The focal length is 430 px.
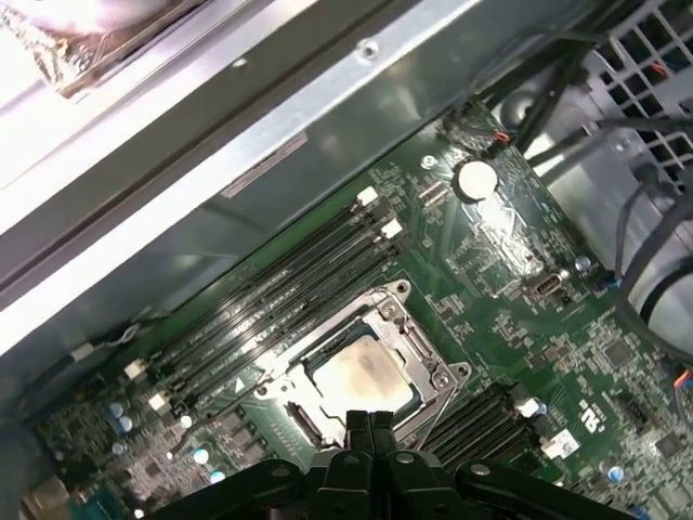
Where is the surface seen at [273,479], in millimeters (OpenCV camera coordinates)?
(-18, 54, 107)

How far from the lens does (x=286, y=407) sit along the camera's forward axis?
0.748 feet

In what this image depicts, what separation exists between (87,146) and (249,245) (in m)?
0.13

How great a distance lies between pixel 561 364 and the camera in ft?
0.76

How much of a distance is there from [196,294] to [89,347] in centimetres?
5.6

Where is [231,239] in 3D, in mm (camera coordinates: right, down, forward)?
(-47, -10, 181)

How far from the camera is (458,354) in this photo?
23.3 centimetres

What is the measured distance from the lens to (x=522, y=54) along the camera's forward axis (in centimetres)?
24.1

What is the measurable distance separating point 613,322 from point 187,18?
0.30 m

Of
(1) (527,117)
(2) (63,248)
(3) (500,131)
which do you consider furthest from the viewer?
(1) (527,117)

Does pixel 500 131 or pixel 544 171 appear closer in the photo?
pixel 500 131

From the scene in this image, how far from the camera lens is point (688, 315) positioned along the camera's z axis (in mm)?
247

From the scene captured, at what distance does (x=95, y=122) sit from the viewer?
0.26 meters

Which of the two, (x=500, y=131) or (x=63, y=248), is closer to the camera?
(x=63, y=248)

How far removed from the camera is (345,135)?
15.1 cm

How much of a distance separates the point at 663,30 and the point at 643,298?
0.14m

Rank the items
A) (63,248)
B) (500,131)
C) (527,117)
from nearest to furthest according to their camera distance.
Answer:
(63,248), (500,131), (527,117)

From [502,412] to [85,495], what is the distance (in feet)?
0.75

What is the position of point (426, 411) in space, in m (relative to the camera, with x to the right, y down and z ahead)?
(0.044, 0.078, 0.229)

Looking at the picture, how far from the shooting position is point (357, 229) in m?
0.23

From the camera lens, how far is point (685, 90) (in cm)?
19.9

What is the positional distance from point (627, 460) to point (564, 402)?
48 mm

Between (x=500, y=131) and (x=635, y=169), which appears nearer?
(x=500, y=131)
